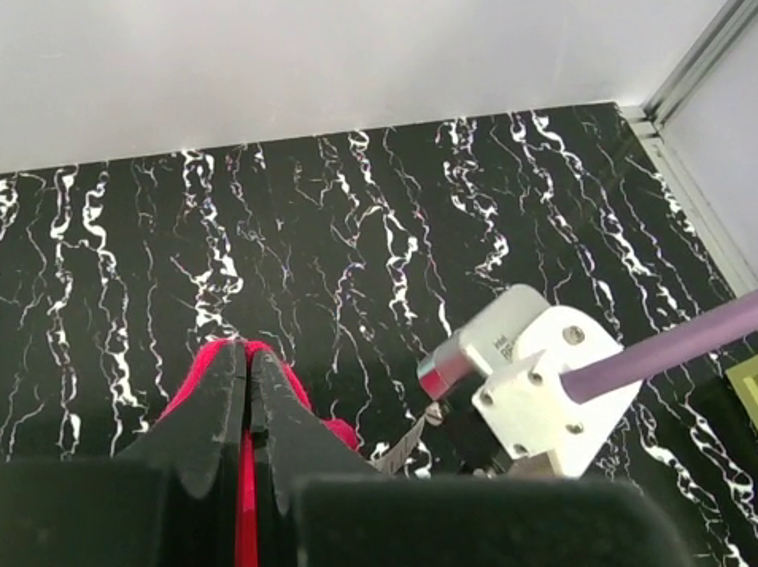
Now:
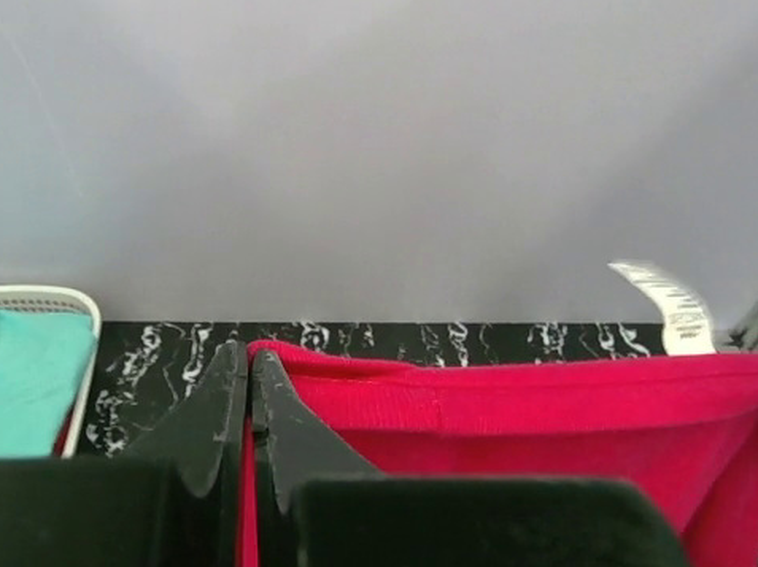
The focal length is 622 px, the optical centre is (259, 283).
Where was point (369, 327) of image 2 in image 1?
[259, 148]
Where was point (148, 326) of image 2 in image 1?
[1, 179]
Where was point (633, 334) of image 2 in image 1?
[545, 121]
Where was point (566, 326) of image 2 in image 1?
[475, 120]
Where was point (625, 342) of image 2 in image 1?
[538, 131]
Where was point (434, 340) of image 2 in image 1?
[333, 154]
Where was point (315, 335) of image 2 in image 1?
[198, 165]
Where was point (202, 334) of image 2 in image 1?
[67, 180]
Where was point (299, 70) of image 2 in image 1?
out of view
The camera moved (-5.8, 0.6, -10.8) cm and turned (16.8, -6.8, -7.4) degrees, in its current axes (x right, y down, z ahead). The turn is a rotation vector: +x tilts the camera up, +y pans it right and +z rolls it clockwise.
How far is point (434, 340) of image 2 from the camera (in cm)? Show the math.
In image 1: (333, 154)
Lens distortion: small
Without the rotation = (333, 154) rotated by (-16.8, 6.8, 7.4) degrees = (412, 353)
Parallax in x = 412 - 434 = -22 px
Pixels from centre = 412 - 259 = 153 px
Depth = (focal length × move right - pixels from centre × move ahead) / parallax = (622 × (-5.8) - 153 × (-10.8)) / (-22) = (-3607.6 - (-1652.4)) / (-22) = -1955.2 / (-22) = 88.9 cm
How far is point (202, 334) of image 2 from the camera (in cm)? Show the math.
In image 1: (67, 180)
Lens distortion: small
Without the rotation = (67, 180) rotated by (-16.8, 6.8, 7.4) degrees = (150, 345)
Parallax in x = 150 - 202 = -52 px
Pixels from centre = 150 - 259 = -109 px
Depth = (focal length × move right - pixels from centre × move ahead) / parallax = (622 × (-5.8) - (-109) × (-10.8)) / (-52) = (-3607.6 - 1177.2) / (-52) = -4784.8 / (-52) = 92.0 cm
